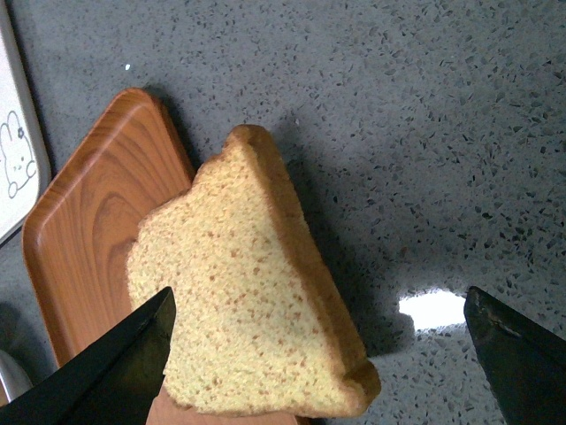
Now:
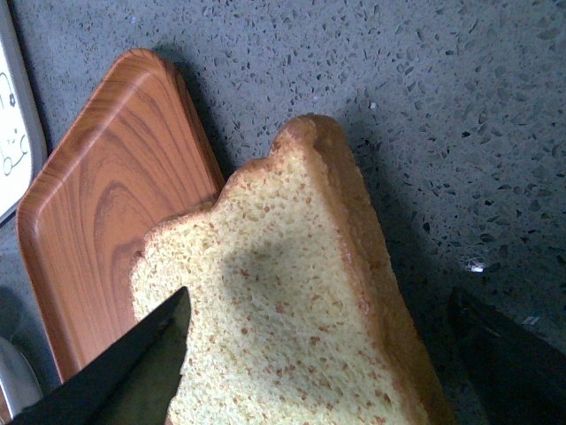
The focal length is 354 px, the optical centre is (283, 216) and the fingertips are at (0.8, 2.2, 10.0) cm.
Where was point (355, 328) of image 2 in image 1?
[278, 254]
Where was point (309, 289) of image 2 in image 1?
[250, 235]
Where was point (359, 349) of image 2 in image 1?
[281, 268]
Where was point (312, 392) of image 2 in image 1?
[257, 309]
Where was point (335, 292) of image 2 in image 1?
[265, 233]
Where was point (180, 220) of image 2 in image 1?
[166, 206]
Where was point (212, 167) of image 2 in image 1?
[189, 173]
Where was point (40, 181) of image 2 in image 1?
[46, 198]
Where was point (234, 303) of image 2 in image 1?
[204, 258]
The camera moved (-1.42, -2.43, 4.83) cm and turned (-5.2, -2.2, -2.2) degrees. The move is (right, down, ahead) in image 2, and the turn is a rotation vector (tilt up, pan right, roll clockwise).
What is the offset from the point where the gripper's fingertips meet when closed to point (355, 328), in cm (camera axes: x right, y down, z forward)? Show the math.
Same point in image 1: (278, 254)
Lens distortion: small
Corrected for the turn = (278, 254) rotated by (5.2, 2.2, 2.2) degrees = (291, 222)
Shift in y = 222 - 328 = -106 px
Pixels from centre = 222 - 216 = 6 px
Depth = (focal length * move down - pixels from centre * move ahead) / shift = (354 * (-2.43) - 6 * 4.83) / (-106) = (-860.22 - 28.98) / (-106) = -889.2 / (-106) = 8.4 cm
Right of the camera = (x - centre x) * depth / focal length = (355 - 283) * 8.4 / 354 = 1.7 cm
Down from the camera = (y - centre y) * depth / focal length = (328 - 216) * 8.4 / 354 = 2.7 cm
Offset = (right, down, depth) - fingertips = (1.7, 2.7, 8.4) - (0.8, 2.2, 10.0) = (0.9, 0.5, -1.6) cm
Is that point where the fingertips would close? yes
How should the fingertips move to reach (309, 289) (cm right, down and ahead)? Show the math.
Same point in image 1: (250, 235)
Lens distortion: small
Corrected for the turn = (250, 235) rotated by (5.2, 2.2, 2.2) degrees = (264, 202)
Shift in y = 202 - 289 = -87 px
Pixels from centre = 202 - 216 = -14 px
Depth = (focal length * move down - pixels from centre * move ahead) / shift = (354 * (-2.43) - (-14) * 4.83) / (-87) = (-860.22 - (-67.62)) / (-87) = -792.6 / (-87) = 9.1 cm
Right of the camera = (x - centre x) * depth / focal length = (309 - 283) * 9.1 / 354 = 0.7 cm
Down from the camera = (y - centre y) * depth / focal length = (289 - 216) * 9.1 / 354 = 1.9 cm
Offset = (right, down, depth) - fingertips = (0.7, 1.9, 9.1) - (0.8, 2.2, 10.0) = (-0.1, -0.3, -0.9) cm
Is that point where the fingertips would close? yes
